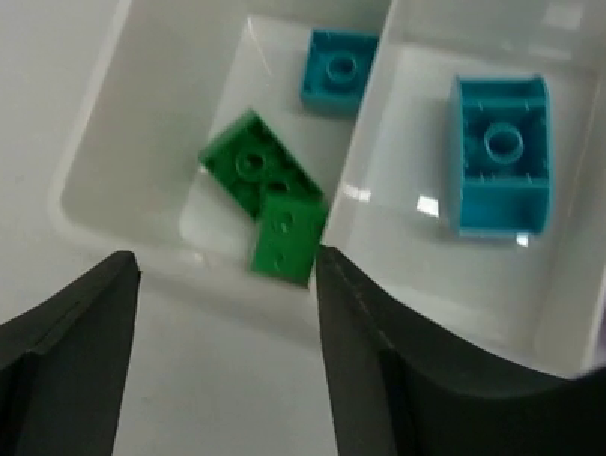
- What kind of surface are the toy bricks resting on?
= They rest on the smooth white floor of a divided plastic container.
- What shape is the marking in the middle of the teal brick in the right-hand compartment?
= It is a round ring.
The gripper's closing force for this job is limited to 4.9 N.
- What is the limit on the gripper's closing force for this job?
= 4.9 N
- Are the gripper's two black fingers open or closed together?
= Open, spread apart
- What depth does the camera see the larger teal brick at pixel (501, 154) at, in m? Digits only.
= 0.225
